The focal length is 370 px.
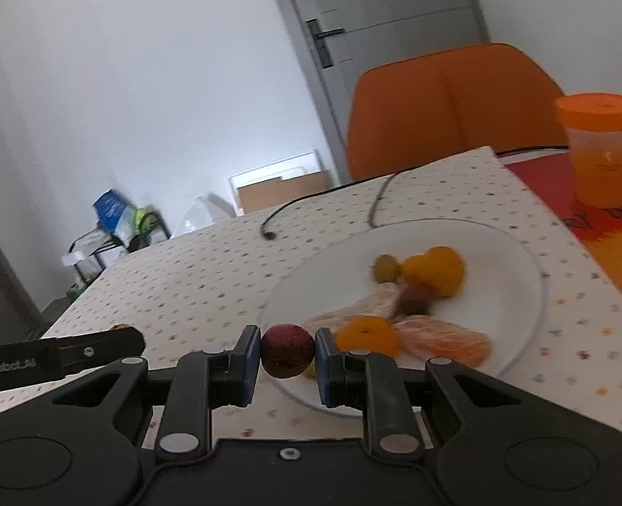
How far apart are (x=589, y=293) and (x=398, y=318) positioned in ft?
0.500

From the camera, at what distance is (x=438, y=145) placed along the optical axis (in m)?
0.685

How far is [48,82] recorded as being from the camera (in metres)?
1.610

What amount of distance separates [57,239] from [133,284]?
217.0 centimetres

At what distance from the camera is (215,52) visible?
1536 mm

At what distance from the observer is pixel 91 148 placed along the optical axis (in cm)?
181.0

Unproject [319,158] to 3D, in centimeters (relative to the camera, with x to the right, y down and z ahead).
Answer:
(4.4, -44.6, 174.7)

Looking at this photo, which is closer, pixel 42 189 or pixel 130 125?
pixel 130 125

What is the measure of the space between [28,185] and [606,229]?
274.4 cm

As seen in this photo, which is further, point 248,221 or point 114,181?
point 114,181

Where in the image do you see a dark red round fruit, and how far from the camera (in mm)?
(288,351), 123 mm

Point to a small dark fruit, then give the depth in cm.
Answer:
(413, 301), 26.6 cm

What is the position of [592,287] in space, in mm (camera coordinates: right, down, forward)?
(214, 27, 226)

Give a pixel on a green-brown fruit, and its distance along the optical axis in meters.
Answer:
(386,268), 0.310 meters

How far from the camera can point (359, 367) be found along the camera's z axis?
99 mm

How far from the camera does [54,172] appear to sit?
6.204 ft

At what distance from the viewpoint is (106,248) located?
193.4 centimetres

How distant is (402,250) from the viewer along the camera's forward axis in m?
0.327

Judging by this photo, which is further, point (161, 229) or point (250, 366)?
point (161, 229)

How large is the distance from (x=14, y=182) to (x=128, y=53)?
128.5cm
